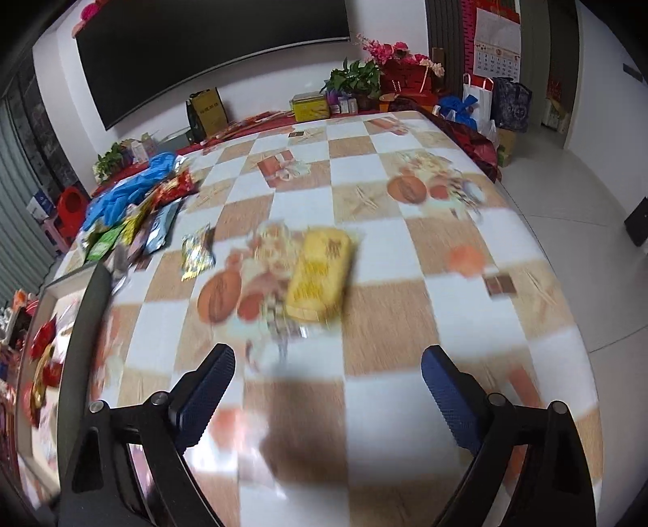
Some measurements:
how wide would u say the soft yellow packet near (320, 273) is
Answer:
3.9 centimetres
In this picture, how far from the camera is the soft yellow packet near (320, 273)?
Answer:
Roughly 16.9 centimetres from the viewpoint.
